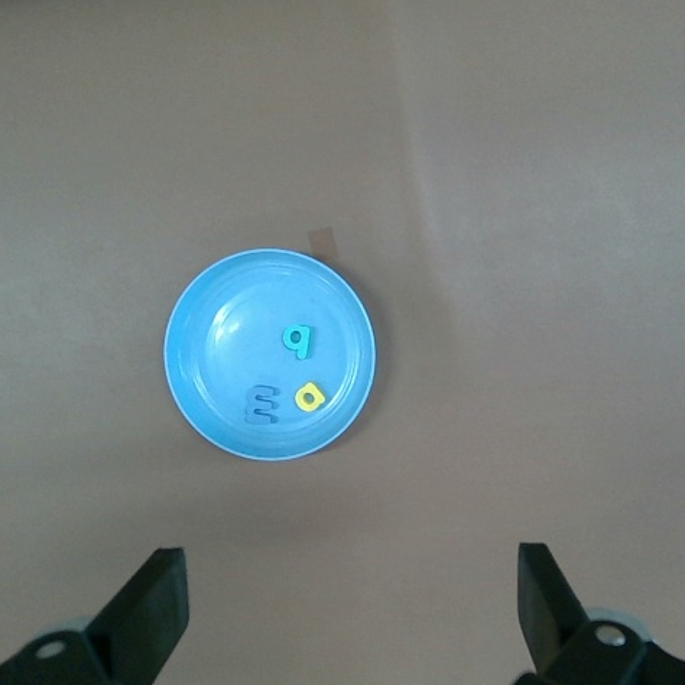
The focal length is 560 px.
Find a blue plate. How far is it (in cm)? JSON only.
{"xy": [268, 341], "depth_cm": 54.0}
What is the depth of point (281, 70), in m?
0.534
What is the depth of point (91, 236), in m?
0.547
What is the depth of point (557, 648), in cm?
11.3
